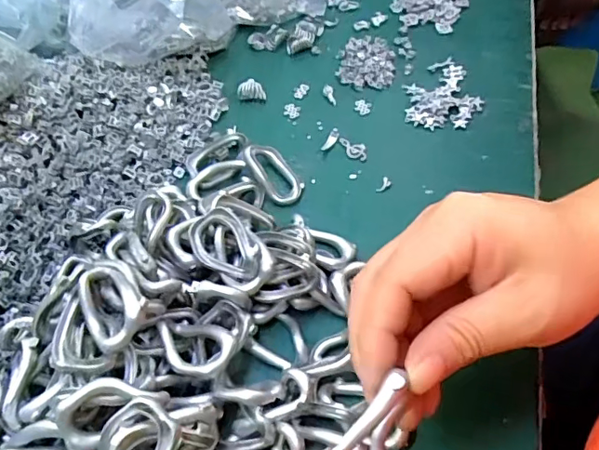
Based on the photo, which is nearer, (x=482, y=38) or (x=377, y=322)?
(x=377, y=322)

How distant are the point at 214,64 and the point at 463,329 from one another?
311mm

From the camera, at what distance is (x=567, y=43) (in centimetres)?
115.4

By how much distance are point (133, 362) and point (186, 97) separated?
0.214 meters

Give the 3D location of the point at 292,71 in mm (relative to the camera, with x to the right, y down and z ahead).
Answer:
(-5, -120, 414)

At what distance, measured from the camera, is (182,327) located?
0.934 feet

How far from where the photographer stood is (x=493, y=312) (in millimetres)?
198

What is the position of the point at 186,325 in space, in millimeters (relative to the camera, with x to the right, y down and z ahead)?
(-61, 54, 285)

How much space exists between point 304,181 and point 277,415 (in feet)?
0.517

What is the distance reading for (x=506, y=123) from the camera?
1.184 feet

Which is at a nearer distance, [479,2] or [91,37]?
[91,37]

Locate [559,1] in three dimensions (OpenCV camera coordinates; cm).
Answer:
(51.4, -44.2, 105.0)

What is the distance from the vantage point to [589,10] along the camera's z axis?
3.542ft

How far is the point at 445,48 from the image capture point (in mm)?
402

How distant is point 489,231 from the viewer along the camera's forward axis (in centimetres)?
19.6

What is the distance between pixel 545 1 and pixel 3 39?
1.020 meters

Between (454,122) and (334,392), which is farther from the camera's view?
(454,122)

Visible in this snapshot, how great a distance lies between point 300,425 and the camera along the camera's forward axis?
259 mm

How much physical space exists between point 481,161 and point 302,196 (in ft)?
0.388

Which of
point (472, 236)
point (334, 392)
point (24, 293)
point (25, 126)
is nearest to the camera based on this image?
point (472, 236)

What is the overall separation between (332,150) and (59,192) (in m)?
0.183

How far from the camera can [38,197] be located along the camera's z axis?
34.0cm

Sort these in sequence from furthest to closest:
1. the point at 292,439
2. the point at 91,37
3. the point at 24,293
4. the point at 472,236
the point at 91,37
the point at 24,293
the point at 292,439
the point at 472,236
